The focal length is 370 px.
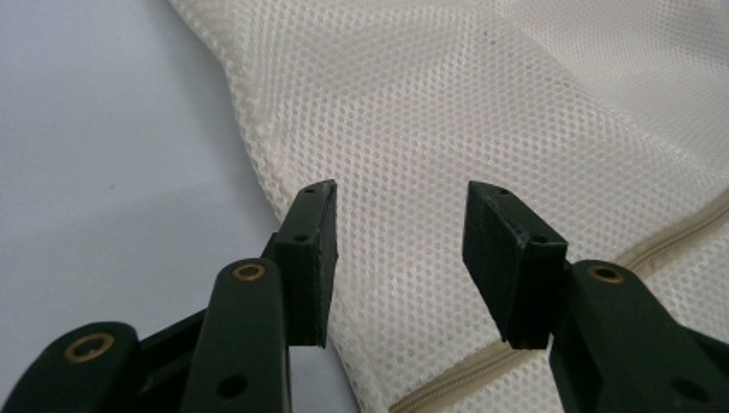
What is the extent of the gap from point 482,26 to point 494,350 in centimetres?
17.7

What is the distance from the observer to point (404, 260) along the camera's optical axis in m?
0.162

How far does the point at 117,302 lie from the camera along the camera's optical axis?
0.420ft

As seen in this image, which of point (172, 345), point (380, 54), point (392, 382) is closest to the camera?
point (172, 345)

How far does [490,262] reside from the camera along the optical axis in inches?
3.46

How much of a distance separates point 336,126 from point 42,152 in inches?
4.52

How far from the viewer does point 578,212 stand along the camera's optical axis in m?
0.192

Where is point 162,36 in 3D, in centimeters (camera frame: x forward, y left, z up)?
(17.5, 9.5, 8.0)

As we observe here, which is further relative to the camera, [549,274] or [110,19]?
[110,19]

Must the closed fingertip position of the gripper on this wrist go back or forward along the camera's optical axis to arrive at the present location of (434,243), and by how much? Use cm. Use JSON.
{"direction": "forward", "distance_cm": 5.6}

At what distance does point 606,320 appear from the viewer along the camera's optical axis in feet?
0.198

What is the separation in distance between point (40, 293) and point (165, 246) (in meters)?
0.039

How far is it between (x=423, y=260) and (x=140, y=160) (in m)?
0.124

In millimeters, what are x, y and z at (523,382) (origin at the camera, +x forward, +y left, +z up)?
(158, -67, -75)

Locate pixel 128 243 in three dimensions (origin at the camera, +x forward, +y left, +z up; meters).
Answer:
(0.136, 0.087, -0.013)

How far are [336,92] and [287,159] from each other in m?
0.042

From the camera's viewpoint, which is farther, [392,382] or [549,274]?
[392,382]

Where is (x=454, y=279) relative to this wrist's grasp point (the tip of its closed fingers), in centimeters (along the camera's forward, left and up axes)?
(5.2, -3.0, -3.0)

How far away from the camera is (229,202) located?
153 mm

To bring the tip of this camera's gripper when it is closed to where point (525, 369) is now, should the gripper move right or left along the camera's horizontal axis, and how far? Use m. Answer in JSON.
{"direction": "right", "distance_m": 0.059}

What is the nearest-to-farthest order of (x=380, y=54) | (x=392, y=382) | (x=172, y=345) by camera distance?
1. (x=172, y=345)
2. (x=392, y=382)
3. (x=380, y=54)

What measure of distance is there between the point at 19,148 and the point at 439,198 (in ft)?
0.552

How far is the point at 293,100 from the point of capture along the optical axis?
0.560 feet

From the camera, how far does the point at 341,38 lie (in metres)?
0.181

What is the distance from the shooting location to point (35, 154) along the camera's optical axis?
138mm

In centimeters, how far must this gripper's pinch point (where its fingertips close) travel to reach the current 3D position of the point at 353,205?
5.5
